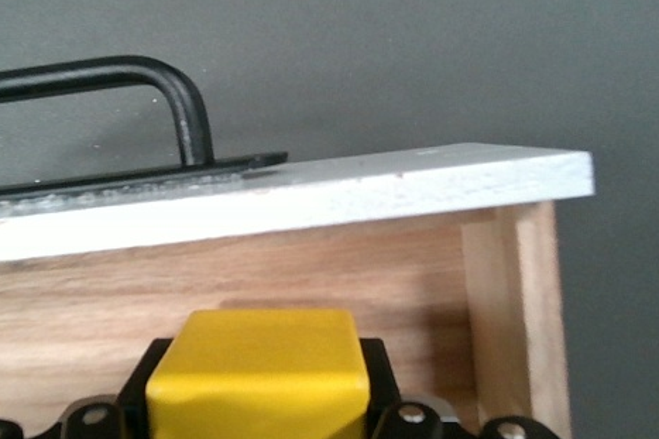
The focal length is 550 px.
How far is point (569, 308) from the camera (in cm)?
29.7
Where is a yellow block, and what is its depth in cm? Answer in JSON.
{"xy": [257, 394], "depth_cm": 11.5}
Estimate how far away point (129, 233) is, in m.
0.108
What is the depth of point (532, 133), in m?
0.287
